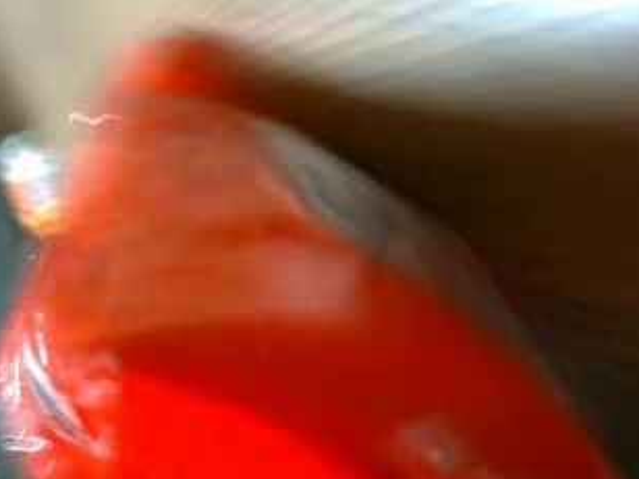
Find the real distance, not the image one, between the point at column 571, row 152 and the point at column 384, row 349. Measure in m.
It's about 0.029 metres.
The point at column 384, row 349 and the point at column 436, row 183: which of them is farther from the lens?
It would be the point at column 436, row 183.
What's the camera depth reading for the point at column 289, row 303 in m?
0.079 metres, roughly.
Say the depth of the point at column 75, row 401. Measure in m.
Its depth is about 0.076 metres.
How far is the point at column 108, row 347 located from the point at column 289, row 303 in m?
0.022 metres or so.
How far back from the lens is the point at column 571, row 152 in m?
Roughly 0.074 metres.
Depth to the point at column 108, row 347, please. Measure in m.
It's 0.077 metres away.
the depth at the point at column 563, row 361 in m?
About 0.087 metres from the camera.
